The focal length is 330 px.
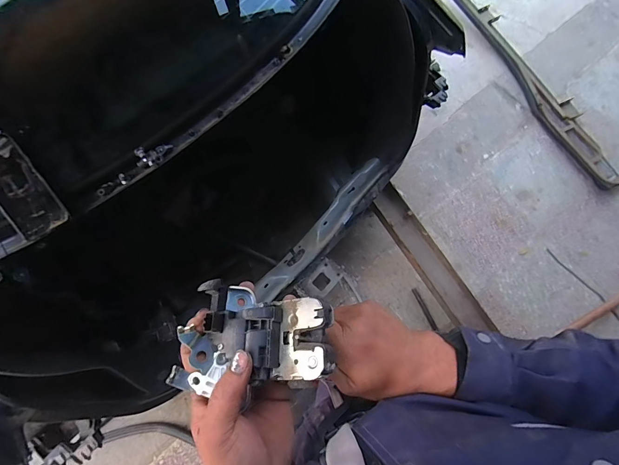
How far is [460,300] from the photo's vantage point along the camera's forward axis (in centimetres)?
134.1

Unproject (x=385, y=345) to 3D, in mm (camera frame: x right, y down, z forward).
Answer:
(78, 116, 344)

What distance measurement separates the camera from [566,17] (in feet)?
6.793

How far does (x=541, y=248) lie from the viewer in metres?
1.559

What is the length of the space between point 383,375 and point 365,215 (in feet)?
4.096

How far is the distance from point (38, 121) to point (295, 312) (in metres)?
0.553

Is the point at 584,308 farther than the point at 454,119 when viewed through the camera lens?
No

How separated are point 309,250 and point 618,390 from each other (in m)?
0.760

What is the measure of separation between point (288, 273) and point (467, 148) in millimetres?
1278

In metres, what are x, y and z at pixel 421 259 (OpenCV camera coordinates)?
(0.454, 0.110, 1.360)

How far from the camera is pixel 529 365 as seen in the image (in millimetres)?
332

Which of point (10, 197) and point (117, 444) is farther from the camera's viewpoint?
point (117, 444)

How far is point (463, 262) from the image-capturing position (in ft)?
4.991

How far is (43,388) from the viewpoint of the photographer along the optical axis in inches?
27.03

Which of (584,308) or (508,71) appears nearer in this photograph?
(584,308)

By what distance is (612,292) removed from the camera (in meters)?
1.468

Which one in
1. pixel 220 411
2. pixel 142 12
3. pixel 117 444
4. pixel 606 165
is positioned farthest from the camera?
pixel 606 165

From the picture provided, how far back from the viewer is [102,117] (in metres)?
0.575

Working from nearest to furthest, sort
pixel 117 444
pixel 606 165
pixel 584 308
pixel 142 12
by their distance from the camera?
pixel 142 12 < pixel 117 444 < pixel 584 308 < pixel 606 165

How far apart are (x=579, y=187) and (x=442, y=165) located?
0.666 m

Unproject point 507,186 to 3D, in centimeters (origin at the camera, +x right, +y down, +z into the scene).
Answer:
(97.2, -22.5, 164.2)

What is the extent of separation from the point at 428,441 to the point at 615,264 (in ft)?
5.998

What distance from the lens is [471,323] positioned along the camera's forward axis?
1.338m
